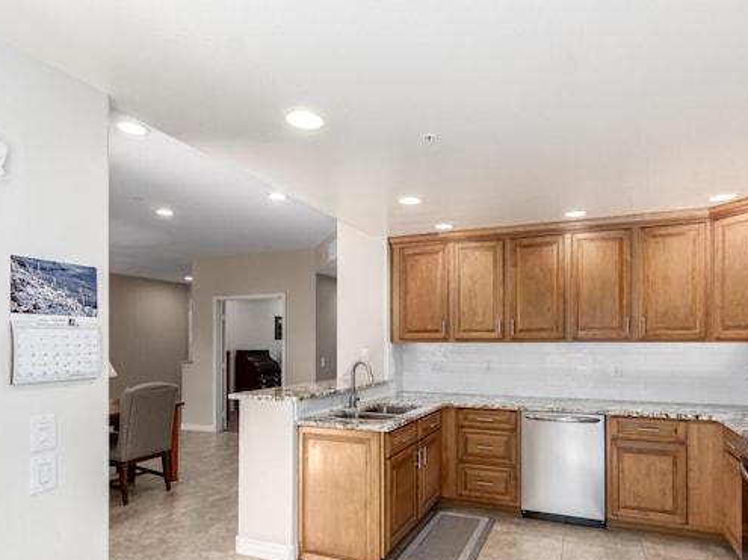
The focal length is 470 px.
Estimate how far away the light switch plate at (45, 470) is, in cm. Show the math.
Endpoints: (43, 453), (43, 492)
True size ≈ 13.2 cm
Size in the image = 492 - 453 = 39 px
Depth = focal length * true size / size in the image = 470 * 13.2 / 39 = 159.1 cm
